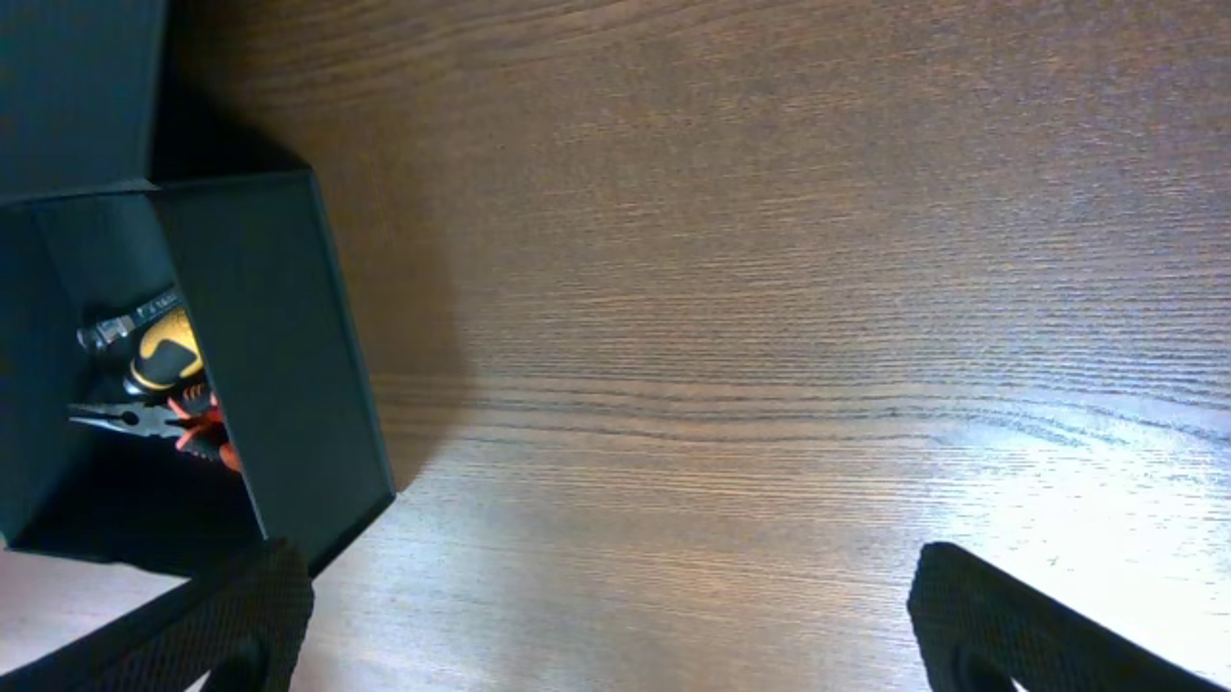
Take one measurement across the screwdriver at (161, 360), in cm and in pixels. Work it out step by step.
True span: about 3.2 cm
Edge pixels: (146, 333), (174, 385)
Span in pixels = sqrt((174 - 146)^2 + (385 - 333)^2) = 59 px
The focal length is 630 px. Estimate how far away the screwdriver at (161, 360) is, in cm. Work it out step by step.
Distance = focal length * true span / span in pixels = 630 * 3.2 / 59 = 34.2 cm
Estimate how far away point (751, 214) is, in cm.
24.3
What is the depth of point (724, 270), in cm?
25.3
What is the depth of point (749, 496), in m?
0.288
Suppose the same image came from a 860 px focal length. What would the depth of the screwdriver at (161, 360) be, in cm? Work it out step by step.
Distance = focal length * true span / span in pixels = 860 * 3.2 / 59 = 46.6 cm
